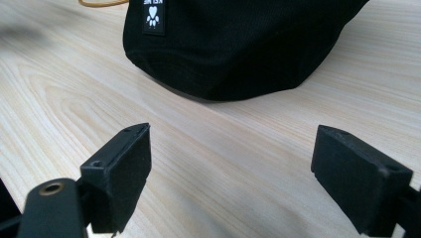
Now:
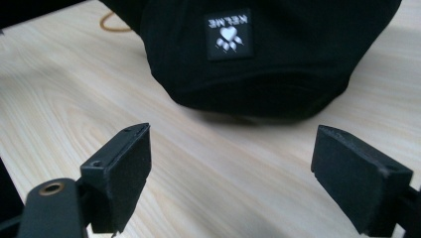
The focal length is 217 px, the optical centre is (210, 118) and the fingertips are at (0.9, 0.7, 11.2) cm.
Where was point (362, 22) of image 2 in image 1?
out of view
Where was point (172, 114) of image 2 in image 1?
[155, 88]
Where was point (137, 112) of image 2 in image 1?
[118, 86]
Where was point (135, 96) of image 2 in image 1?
[116, 71]
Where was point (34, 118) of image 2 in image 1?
[9, 95]
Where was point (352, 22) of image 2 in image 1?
out of view
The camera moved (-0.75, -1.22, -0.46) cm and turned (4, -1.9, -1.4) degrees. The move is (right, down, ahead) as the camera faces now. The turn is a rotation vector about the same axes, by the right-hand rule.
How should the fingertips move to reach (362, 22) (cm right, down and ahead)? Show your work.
In image 1: out of view, so can't triangulate
Depth ≈ 14.0 cm
Right of the camera ≈ 10.0 cm
Down from the camera ≈ -6.3 cm
Offset = (right, down, depth) - fingertips = (10.0, -6.3, 14.0) - (0.9, 0.7, 11.2) = (9.1, -7.0, 2.8) cm
Would closing now pinch that exact spot? no
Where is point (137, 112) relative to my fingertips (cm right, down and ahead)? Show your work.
In image 1: (118, 86)
Lens distortion: small
Without the rotation = (118, 86) rotated by (-4, 1.9, 1.4) degrees = (128, 100)
Shift in y = 100 - 112 = -12 px
Pixels from centre = 100 - 118 = -18 px
Depth = (focal length × move down - pixels from centre × move ahead) / shift = (217 × (-1.22) - (-18) × (-0.46)) / (-12) = (-264.74 - 8.28) / (-12) = -273.02 / (-12) = 22.8 cm
Right of the camera = (x - centre x) × depth / focal length = (137 - 210) × 22.8 / 217 = -7.7 cm
Down from the camera = (y - centre y) × depth / focal length = (112 - 118) × 22.8 / 217 = -0.6 cm
Offset = (right, down, depth) - fingertips = (-7.7, -0.6, 22.8) - (0.9, 0.7, 11.2) = (-8.6, -1.3, 11.6) cm
Would closing now pinch that exact spot? no
